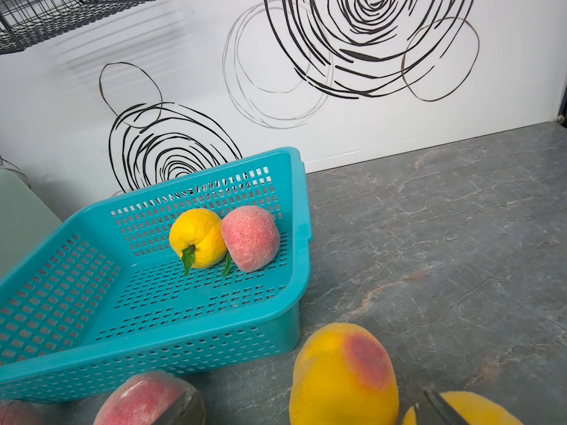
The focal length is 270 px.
sideways move to the green leaf near <187, 254> = Left: 163 mm.
TCP to the green leaf near <187, 254> along tool axis = 229 mm.
left/right shift for the teal basket near <98, 313> = Left: 293 mm.
the teal basket near <98, 313> ahead of fingertips along the tool axis = 207 mm.
